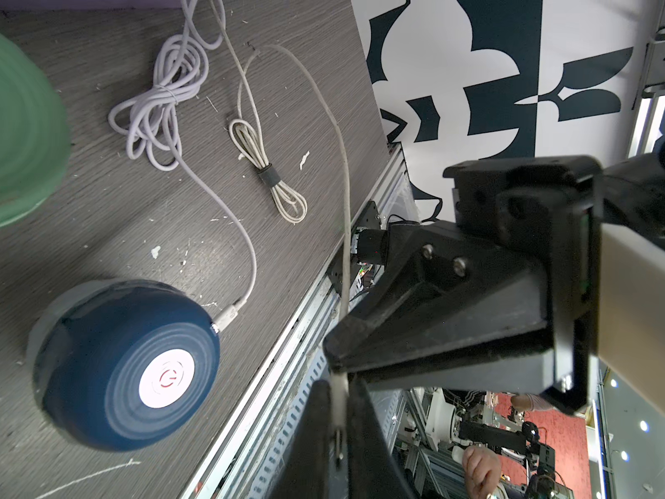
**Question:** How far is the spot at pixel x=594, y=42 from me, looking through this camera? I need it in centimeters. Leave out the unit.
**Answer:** 43.5

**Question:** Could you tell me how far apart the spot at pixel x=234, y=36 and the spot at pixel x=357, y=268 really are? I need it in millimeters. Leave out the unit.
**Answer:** 375

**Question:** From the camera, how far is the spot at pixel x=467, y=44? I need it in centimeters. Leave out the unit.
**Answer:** 51.4

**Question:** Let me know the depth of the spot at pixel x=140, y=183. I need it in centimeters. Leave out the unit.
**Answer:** 24.2

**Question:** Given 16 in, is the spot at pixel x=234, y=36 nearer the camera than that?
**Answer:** Yes.

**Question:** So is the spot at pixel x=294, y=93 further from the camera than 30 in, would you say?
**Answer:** No.

